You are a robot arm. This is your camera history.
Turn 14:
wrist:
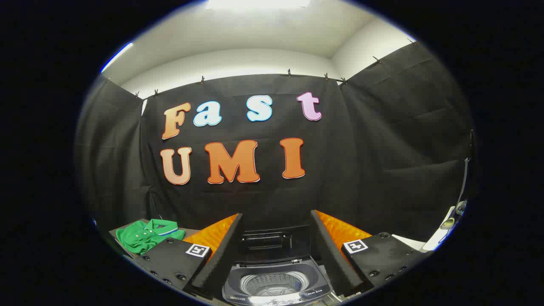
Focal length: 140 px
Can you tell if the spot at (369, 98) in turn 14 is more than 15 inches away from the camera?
yes

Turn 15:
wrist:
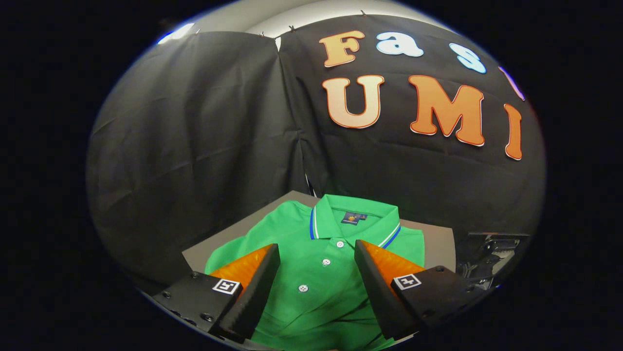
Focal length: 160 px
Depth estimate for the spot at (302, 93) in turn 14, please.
41.7 inches

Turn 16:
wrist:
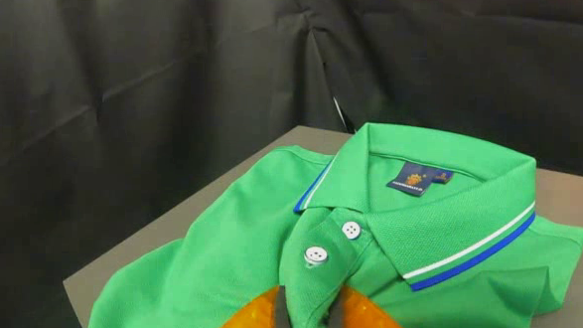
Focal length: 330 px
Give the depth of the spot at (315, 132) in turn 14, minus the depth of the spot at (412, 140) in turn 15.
15.3 inches

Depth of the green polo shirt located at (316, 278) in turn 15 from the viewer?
5.6 inches

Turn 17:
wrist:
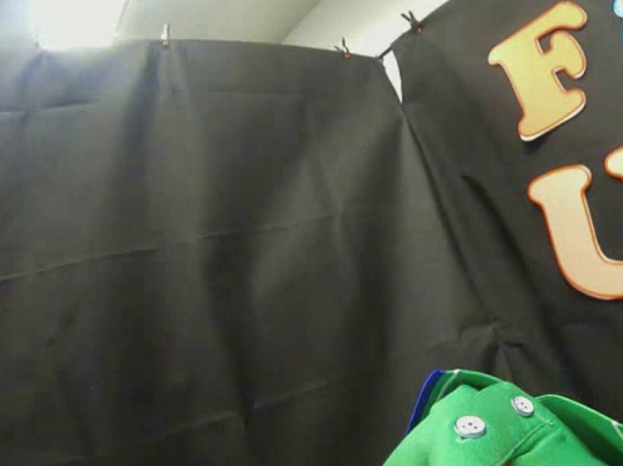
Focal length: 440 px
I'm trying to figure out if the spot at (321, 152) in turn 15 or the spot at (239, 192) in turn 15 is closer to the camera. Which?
the spot at (239, 192) in turn 15

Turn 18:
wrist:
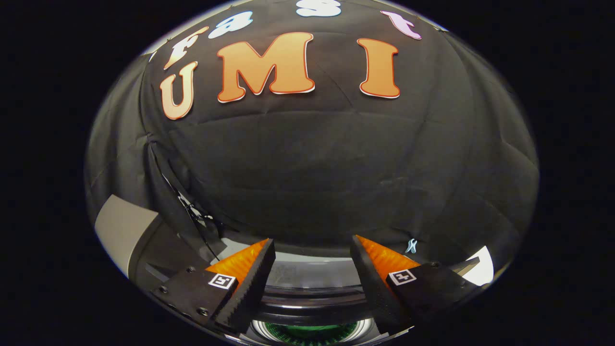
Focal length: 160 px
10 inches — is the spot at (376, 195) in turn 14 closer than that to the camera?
no

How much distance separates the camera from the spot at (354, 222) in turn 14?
36.0 inches

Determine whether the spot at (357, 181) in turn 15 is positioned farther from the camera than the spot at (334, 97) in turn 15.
yes

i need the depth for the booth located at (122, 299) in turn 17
32.0 inches

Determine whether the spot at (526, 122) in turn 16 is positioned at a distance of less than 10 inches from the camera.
no

